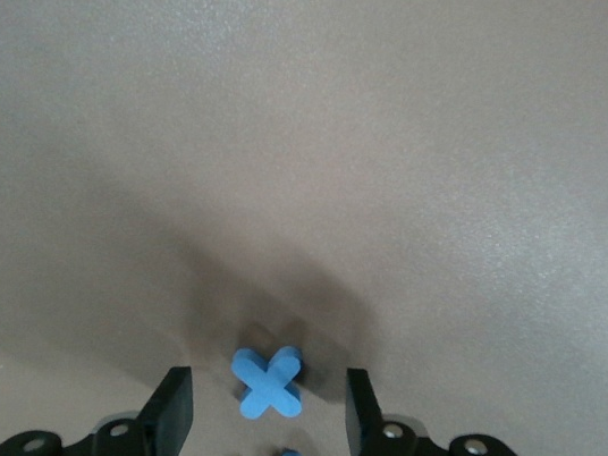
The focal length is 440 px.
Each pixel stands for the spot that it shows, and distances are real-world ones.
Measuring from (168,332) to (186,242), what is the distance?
35 millimetres

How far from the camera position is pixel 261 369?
15.1 cm

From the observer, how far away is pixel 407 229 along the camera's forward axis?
0.484 feet

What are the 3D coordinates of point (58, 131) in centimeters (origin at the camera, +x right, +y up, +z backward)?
(-8.1, 3.2, -14.4)

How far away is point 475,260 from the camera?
0.149 metres

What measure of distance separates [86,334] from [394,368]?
0.370ft

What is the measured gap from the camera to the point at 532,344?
154mm

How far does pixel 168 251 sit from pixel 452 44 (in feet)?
0.371

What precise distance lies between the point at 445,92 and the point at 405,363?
93 mm

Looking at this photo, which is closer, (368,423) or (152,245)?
(368,423)

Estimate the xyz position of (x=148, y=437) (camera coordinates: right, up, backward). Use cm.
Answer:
(-4.3, -5.7, -11.7)

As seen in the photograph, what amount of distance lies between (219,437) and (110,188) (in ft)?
0.331

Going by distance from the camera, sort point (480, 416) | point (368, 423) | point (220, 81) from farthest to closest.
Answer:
point (480, 416) > point (220, 81) > point (368, 423)

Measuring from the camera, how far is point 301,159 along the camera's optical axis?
0.472ft

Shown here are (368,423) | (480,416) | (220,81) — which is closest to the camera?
(368,423)

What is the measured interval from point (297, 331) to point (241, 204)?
0.161 ft

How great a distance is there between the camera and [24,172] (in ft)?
0.482

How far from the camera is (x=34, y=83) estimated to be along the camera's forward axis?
0.141 m

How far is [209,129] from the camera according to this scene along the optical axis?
14.3 cm

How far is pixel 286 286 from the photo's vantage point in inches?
6.00

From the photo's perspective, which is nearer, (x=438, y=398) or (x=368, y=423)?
(x=368, y=423)

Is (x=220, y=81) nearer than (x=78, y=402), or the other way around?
(x=220, y=81)

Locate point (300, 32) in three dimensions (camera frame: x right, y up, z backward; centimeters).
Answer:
(-0.1, 6.0, -13.6)
